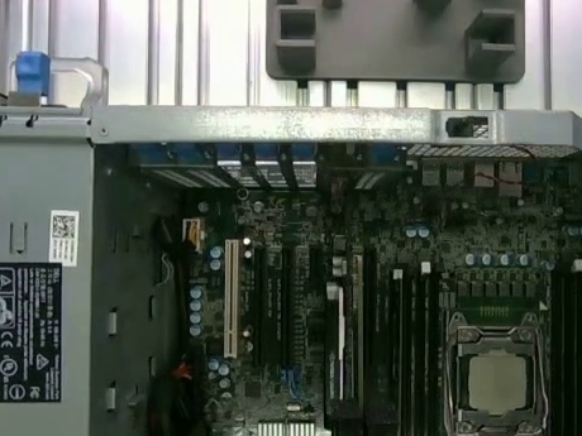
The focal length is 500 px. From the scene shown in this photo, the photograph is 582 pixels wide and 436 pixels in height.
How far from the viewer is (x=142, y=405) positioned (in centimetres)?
30.2

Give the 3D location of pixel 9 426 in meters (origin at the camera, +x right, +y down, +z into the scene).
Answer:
(-0.128, 0.095, 0.234)

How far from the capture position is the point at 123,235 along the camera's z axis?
0.276m

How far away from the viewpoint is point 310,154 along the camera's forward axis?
0.878 ft

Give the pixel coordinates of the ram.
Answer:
(344, 364)

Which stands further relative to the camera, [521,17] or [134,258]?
[521,17]

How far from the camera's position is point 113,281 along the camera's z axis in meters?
0.263

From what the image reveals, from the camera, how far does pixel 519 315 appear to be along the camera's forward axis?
1.202 ft

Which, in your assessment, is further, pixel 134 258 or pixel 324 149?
pixel 134 258

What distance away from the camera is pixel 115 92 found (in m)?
0.411

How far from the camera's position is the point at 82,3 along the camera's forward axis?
0.416 metres

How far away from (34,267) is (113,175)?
0.187 feet

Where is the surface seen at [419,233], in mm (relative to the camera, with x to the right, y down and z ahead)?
(96, 11, 367)

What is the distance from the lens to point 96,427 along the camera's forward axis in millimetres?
243

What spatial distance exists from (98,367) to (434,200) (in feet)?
0.831

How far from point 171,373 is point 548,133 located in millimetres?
264

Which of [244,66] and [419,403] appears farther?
[244,66]

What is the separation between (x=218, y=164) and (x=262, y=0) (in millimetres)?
199
